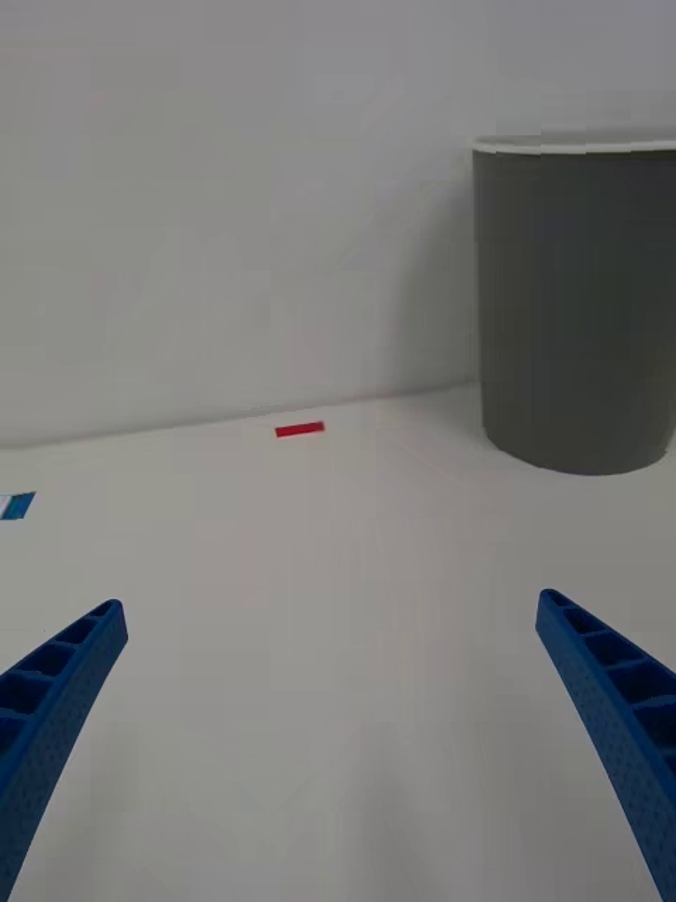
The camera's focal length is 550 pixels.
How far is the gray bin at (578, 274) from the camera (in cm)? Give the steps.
Real size ≈ 22.8 cm
Edge pixels: (574, 140), (574, 472)
Size in the image = 472 - 140 = 332 px
Depth = focal length * real size / size in the image = 550 * 22.8 / 332 = 37.8 cm
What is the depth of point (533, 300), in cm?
37.1
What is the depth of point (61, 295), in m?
0.457
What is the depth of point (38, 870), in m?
0.222
